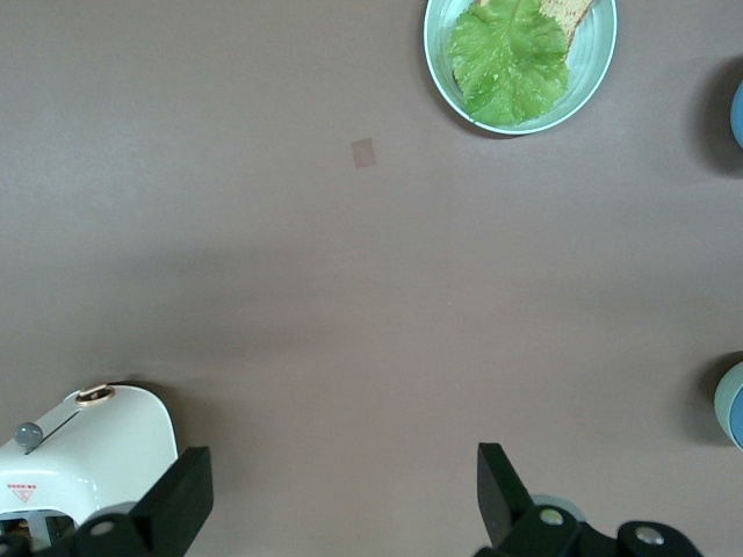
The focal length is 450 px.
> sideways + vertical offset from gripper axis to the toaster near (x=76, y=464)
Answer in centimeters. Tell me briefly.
Approximately 27.0cm left and 12.9cm down.
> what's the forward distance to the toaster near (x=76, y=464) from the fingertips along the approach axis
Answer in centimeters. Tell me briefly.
24.2cm forward.
